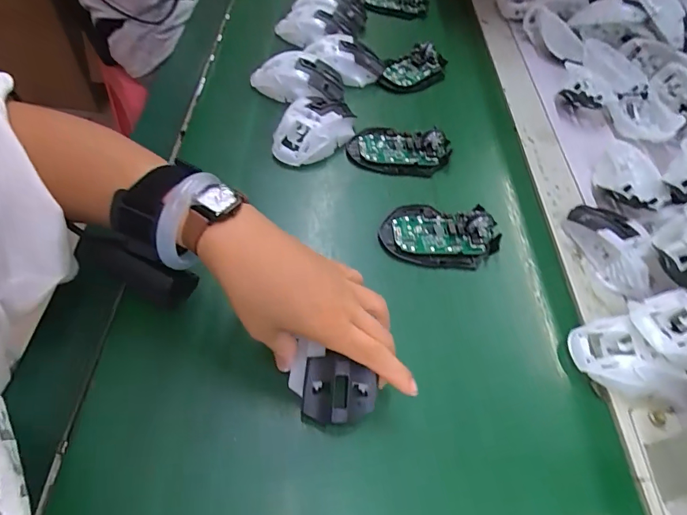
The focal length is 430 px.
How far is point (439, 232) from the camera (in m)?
0.394
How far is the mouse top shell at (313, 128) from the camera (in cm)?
45.7
